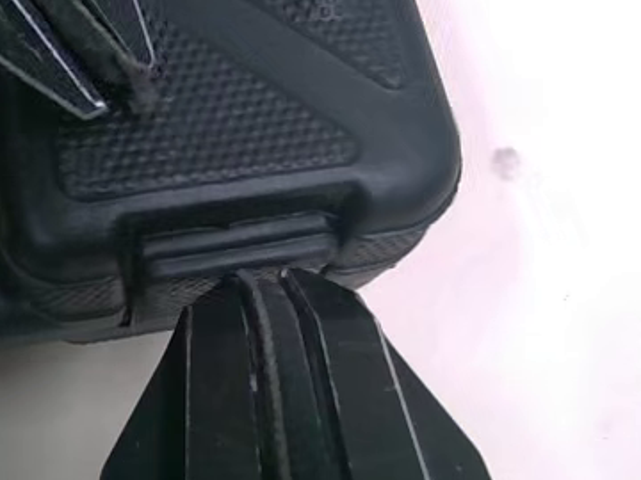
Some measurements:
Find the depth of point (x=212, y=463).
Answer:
about 6.0 cm
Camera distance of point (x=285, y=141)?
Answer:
about 9.1 cm
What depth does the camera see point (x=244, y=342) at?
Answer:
about 7.7 cm
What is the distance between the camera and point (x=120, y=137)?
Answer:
about 8.5 cm
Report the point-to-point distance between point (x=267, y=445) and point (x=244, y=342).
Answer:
about 1.7 cm
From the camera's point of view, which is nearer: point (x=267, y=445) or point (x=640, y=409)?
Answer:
point (x=267, y=445)
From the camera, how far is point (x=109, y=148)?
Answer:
about 8.4 cm
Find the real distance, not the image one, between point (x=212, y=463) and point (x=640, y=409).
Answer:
about 11.7 cm
